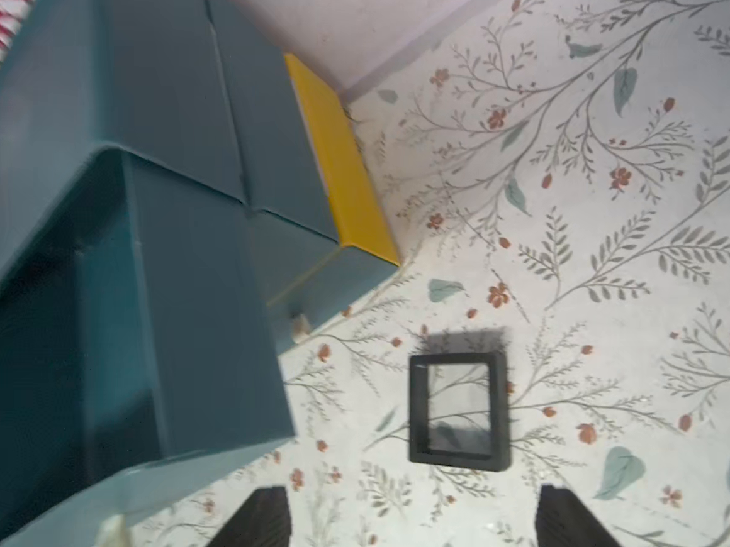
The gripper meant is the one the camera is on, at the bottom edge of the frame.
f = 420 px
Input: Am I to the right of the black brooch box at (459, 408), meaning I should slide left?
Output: Nope
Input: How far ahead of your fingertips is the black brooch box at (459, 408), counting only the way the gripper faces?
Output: 17.1cm
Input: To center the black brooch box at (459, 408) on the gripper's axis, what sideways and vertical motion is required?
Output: Right by 3.3cm / down by 13.0cm
